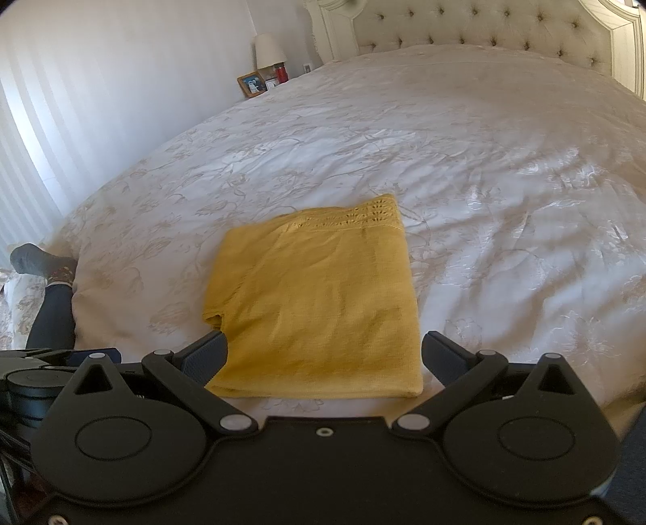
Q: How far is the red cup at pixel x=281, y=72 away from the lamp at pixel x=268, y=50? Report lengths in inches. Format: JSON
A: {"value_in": 7.5}
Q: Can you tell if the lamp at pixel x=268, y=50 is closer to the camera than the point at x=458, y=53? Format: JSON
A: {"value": false}
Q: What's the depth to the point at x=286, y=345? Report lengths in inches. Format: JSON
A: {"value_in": 8.1}
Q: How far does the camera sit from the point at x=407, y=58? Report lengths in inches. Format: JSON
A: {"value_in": 37.2}
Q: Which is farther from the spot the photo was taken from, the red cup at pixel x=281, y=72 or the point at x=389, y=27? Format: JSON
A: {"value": "red cup at pixel x=281, y=72"}
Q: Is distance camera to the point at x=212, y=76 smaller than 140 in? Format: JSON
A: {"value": true}
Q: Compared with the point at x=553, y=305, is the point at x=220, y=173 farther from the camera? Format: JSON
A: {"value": true}
